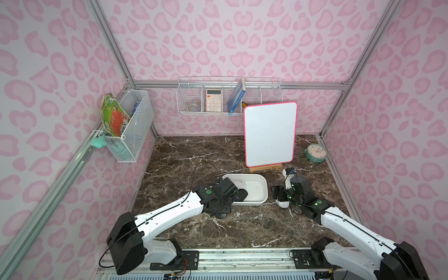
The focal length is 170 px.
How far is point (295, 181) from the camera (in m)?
0.661
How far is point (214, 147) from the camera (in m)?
1.166
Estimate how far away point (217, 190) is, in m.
0.613
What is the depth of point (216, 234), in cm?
82.2
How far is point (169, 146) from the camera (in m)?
1.177
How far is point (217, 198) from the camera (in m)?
0.553
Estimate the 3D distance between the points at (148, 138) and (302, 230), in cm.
107.8
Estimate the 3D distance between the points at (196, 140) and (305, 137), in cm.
76.2
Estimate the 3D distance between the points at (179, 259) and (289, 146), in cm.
74.4
